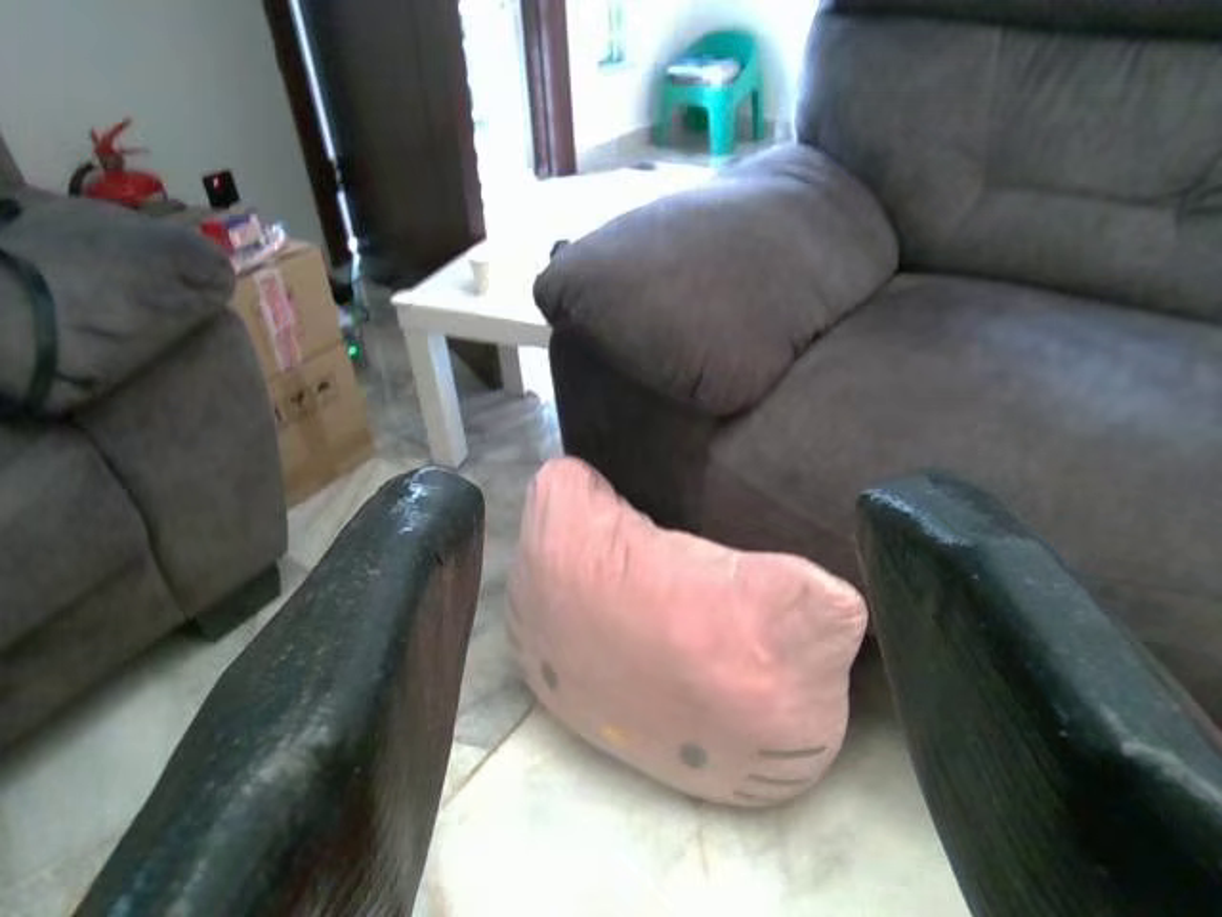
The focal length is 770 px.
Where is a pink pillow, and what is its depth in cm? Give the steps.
Location: (678, 639)
Opposite edges: (511, 574), (847, 721)
Apparent span = √((847 - 511)² + (721 - 574)²) = 367 px
Physical span ≈ 39.7 cm
Distance from the camera = focal length · physical span / apparent span = 770 · 39.7 / 367 = 83.3 cm
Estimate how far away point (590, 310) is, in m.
0.78
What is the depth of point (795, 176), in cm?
100.0
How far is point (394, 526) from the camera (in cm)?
8.1
